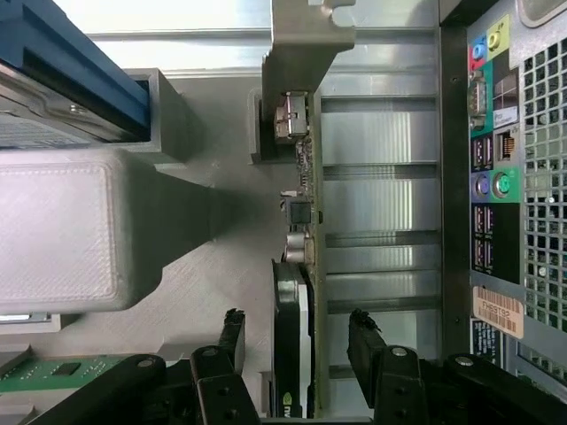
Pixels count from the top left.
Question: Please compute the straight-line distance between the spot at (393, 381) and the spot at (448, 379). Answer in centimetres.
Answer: 2.0

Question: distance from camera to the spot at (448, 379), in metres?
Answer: 0.094

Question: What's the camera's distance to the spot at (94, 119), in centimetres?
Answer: 12.4

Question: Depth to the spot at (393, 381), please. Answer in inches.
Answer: 3.4

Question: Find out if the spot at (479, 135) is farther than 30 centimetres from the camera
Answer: No.

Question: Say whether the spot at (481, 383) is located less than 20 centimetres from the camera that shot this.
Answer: Yes.

